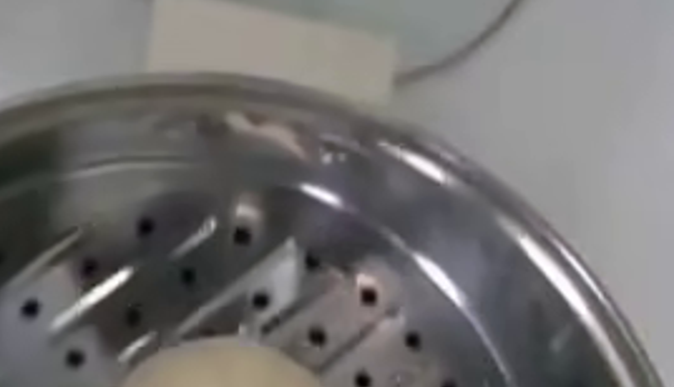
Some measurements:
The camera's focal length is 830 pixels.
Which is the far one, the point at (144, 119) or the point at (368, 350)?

The point at (368, 350).

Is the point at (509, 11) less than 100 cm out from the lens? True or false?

True.

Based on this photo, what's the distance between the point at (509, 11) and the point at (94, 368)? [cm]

35.2 cm.

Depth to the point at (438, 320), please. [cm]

31.4 cm.

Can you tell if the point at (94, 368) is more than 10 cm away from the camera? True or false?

True.

